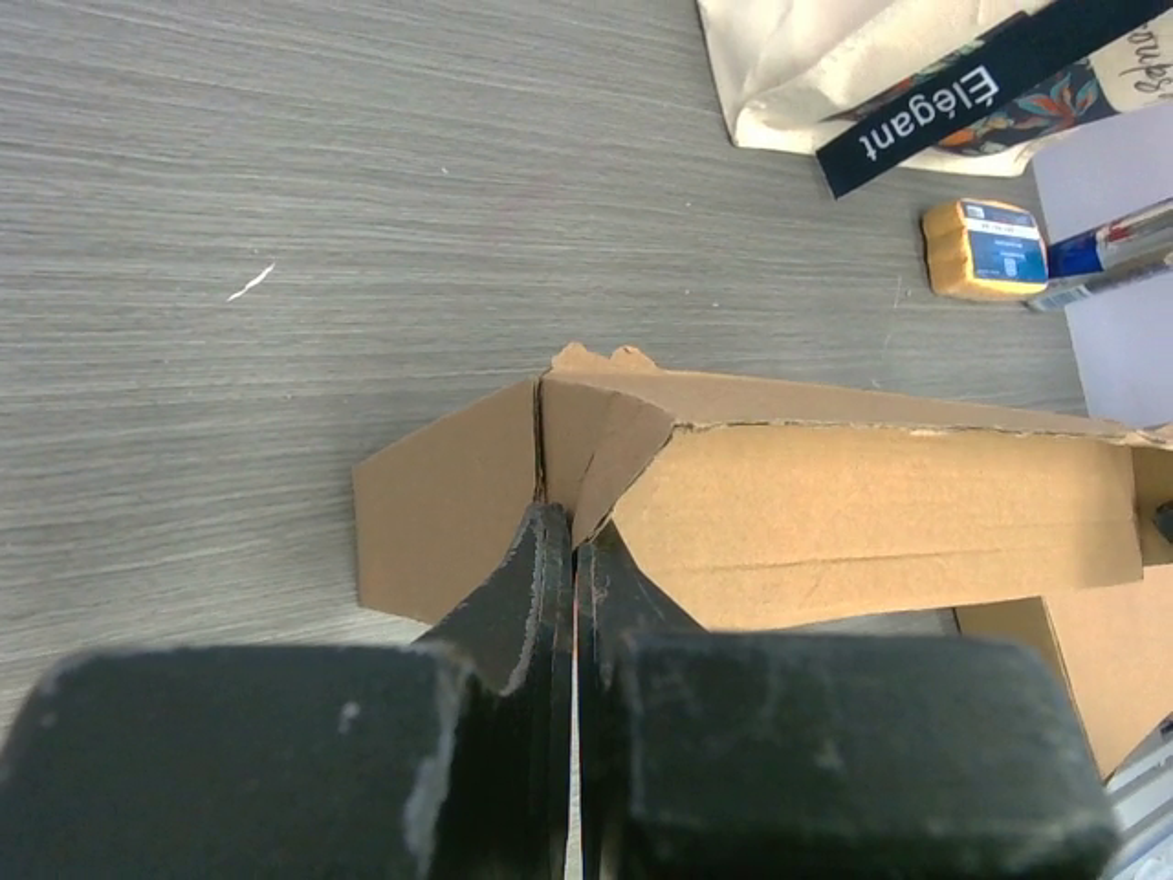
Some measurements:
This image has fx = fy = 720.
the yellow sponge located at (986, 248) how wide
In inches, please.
3in

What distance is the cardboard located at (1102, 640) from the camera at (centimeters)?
47cm

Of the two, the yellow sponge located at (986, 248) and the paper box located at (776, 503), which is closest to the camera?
the paper box

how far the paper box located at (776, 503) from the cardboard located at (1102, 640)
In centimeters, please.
41cm

